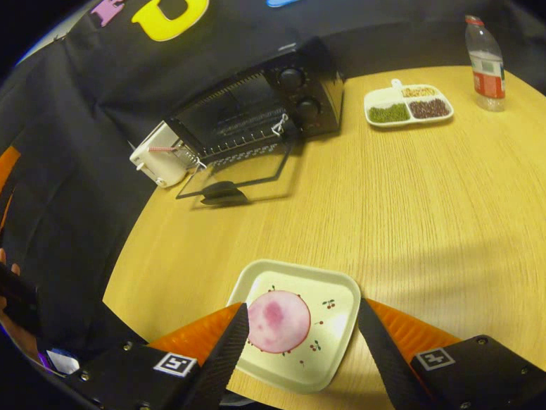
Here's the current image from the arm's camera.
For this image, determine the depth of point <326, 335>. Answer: 0.174 meters.
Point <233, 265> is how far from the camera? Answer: 0.305 meters.
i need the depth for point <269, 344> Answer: 0.192 meters.
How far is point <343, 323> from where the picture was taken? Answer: 0.175 meters.
